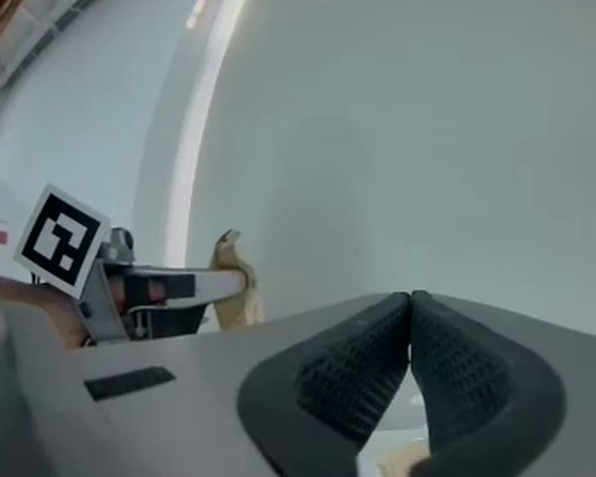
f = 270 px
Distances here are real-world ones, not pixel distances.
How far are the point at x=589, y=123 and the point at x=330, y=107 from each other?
30 in
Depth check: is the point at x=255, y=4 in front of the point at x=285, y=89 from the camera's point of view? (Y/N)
N
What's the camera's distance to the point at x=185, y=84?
33 in
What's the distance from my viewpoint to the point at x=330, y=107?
28 in
